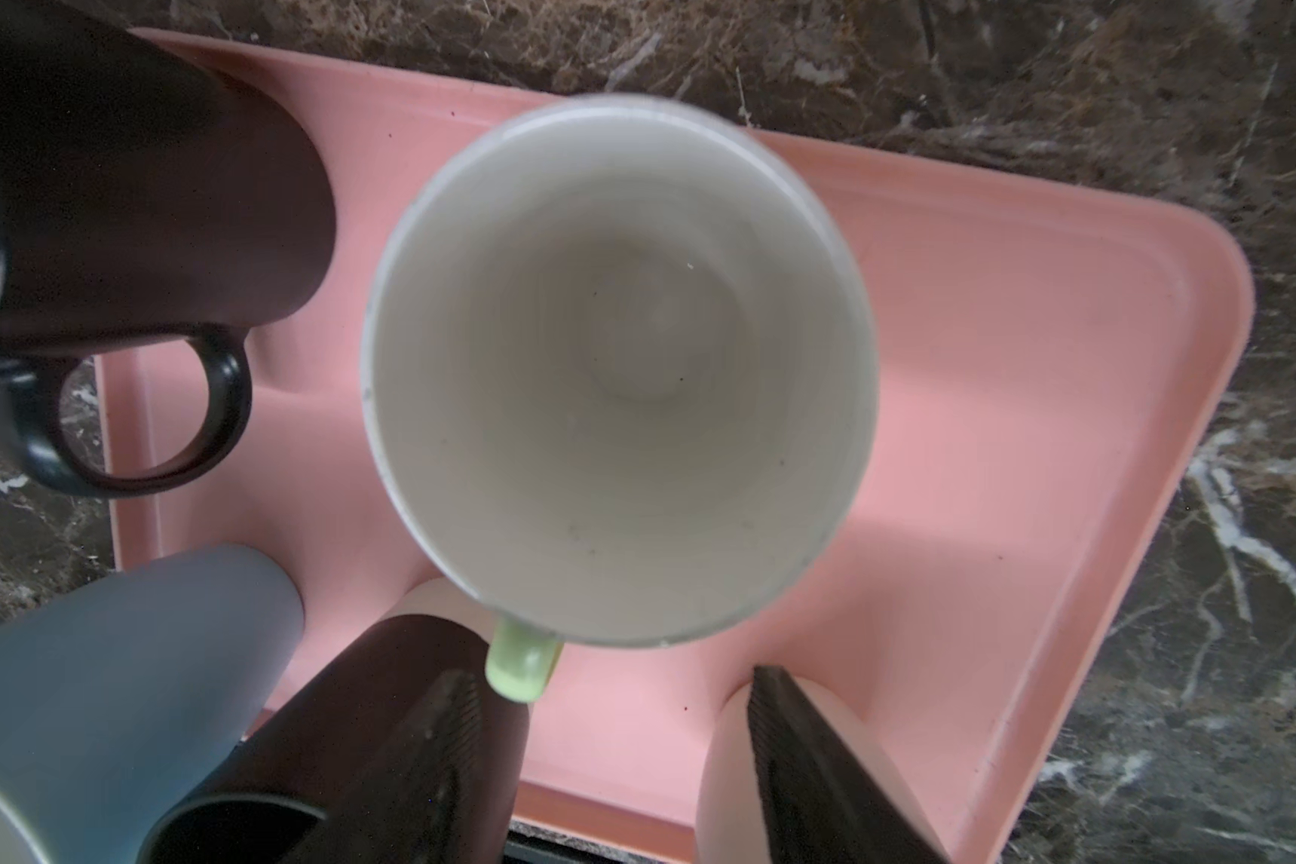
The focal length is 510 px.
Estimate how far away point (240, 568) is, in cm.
21.0
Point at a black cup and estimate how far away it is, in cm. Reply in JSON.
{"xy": [114, 199], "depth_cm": 11.0}
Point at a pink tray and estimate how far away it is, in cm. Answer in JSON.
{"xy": [1064, 306], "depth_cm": 15.9}
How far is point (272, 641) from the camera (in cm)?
20.8
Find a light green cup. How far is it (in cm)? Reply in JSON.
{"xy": [623, 350], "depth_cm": 17.4}
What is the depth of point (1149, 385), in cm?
16.1
